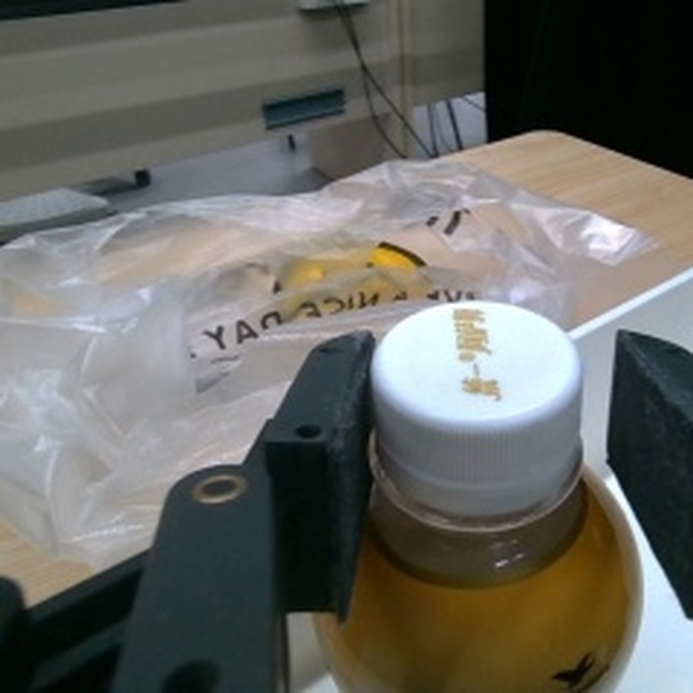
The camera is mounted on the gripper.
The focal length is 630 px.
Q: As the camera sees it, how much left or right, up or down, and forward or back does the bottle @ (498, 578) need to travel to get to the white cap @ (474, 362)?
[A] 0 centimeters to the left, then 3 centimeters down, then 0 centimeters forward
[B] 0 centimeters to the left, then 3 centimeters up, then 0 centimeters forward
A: [B]
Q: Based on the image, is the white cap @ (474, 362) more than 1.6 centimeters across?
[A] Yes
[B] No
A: [A]
